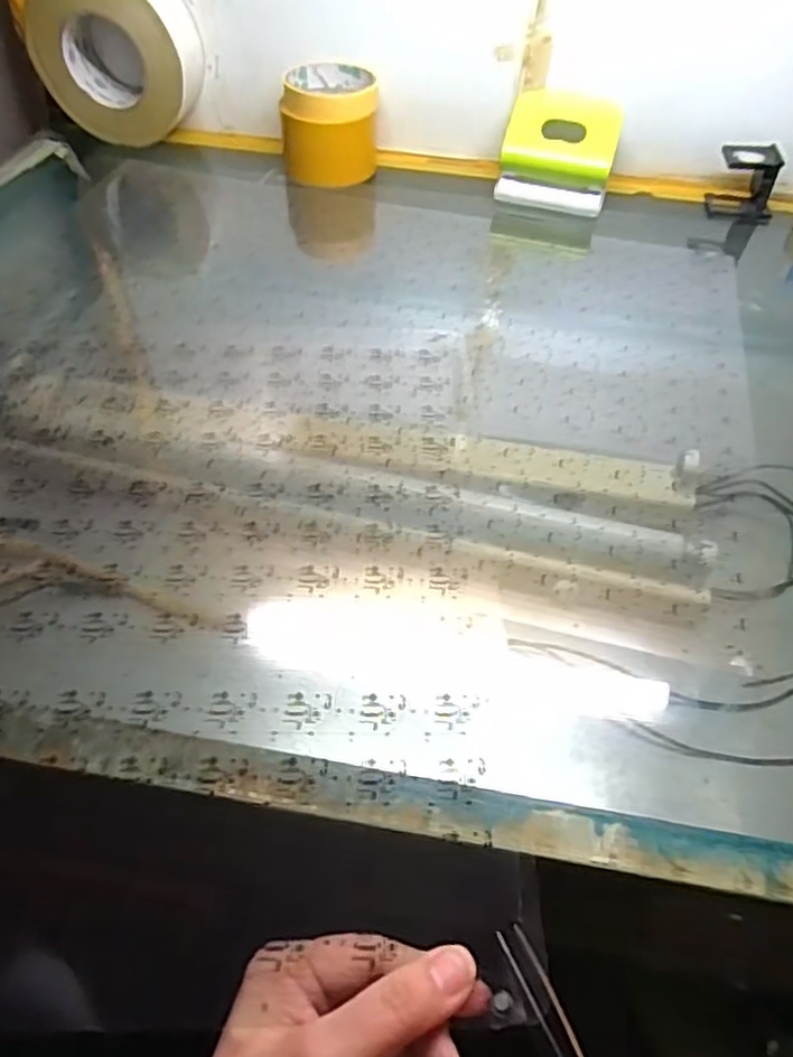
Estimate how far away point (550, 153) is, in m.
0.585
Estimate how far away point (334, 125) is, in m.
0.593
